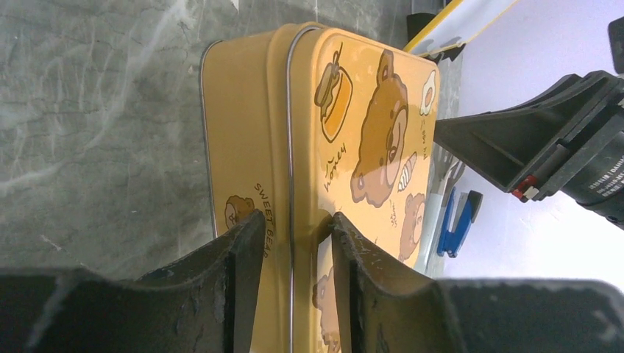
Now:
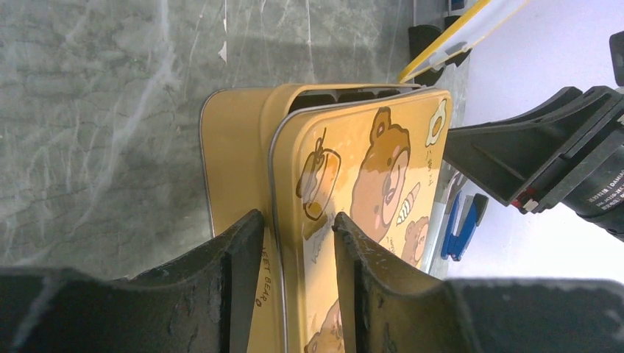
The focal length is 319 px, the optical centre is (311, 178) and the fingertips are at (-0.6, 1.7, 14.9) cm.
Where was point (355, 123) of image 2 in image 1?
[365, 53]
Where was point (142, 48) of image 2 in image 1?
out of view
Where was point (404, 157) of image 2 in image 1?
[403, 116]
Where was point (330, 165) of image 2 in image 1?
[344, 89]
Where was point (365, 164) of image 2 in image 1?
[372, 105]
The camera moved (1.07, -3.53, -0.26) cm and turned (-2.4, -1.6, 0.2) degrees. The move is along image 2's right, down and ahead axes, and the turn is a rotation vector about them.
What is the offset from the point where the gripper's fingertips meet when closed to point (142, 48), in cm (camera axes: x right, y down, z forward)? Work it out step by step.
Same point in image 1: out of view, so can't triangulate
Depth by eye: about 13.6 cm
Right of the camera = (x - centre x) * depth / focal length = (142 - 311) * 13.6 / 319 = -7.2 cm
Down from the camera = (y - centre y) * depth / focal length = (48 - 178) * 13.6 / 319 = -5.5 cm
Offset = (right, down, depth) - fingertips = (-7.2, -5.5, 13.6) - (-0.6, 1.7, 14.9) = (-6.6, -7.2, -1.3) cm
Between the fingers? no
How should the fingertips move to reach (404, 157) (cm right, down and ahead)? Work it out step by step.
Same point in image 1: (403, 116)
Lens distortion: small
Corrected for the turn = (403, 116) rotated by (2.4, 1.6, -0.2) degrees = (413, 101)
Disparity in y = 101 - 157 = -56 px
Pixels from centre = 101 - 178 = -77 px
Depth = (focal length * move down - pixels from centre * move ahead) / disparity = (319 * (-3.53) - (-77) * (-0.26)) / (-56) = (-1126.07 - 20.02) / (-56) = -1146.09 / (-56) = 20.5 cm
Right of the camera = (x - centre x) * depth / focal length = (404 - 311) * 20.5 / 319 = 6.0 cm
Down from the camera = (y - centre y) * depth / focal length = (157 - 178) * 20.5 / 319 = -1.3 cm
Offset = (right, down, depth) - fingertips = (6.0, -1.3, 20.5) - (-0.6, 1.7, 14.9) = (6.6, -3.0, 5.6) cm
Between the fingers? no
